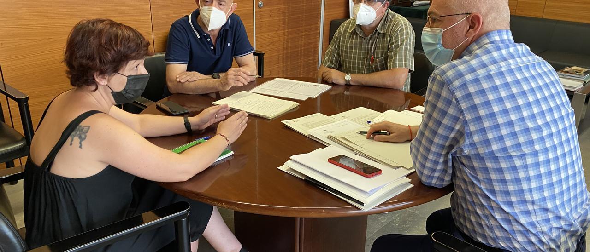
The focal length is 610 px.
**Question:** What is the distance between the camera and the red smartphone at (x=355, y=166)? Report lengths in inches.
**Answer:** The depth is 59.3in.

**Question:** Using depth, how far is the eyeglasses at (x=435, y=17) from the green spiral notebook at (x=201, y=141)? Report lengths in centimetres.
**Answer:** roughly 71.6cm

